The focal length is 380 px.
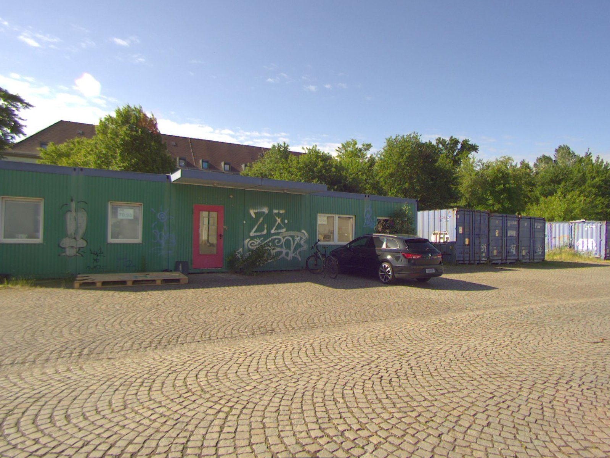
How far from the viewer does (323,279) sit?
11.3 meters

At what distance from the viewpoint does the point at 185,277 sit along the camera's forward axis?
1023 centimetres

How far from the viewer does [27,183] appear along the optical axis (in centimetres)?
1009

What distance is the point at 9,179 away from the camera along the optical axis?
987 cm

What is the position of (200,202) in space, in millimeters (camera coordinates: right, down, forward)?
(-3402, -811, 12326)

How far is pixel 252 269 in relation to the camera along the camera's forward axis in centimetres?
1262

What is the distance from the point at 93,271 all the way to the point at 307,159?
2700cm

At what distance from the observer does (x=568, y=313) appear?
713cm

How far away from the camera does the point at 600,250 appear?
25072 mm

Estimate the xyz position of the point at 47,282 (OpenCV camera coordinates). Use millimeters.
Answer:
(-6359, 1272, 9413)

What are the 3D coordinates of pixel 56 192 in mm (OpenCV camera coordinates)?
(-6768, -965, 10412)

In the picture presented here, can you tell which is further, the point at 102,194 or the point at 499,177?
the point at 499,177

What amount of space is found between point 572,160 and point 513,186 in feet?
72.4

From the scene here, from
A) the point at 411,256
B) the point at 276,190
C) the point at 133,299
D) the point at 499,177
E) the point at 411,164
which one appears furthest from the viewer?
the point at 499,177

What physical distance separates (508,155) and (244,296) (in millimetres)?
58154

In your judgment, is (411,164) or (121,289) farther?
(411,164)

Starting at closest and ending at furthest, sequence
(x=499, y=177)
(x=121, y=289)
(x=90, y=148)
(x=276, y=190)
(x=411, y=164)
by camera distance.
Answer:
(x=121, y=289) → (x=276, y=190) → (x=90, y=148) → (x=411, y=164) → (x=499, y=177)

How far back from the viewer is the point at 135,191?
11.4 metres

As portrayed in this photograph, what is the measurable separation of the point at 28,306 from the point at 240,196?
7.07 metres

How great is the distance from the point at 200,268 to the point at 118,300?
459 centimetres

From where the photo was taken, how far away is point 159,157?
3613 centimetres

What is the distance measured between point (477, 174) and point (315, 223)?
45.2 meters

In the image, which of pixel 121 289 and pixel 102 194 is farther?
pixel 102 194
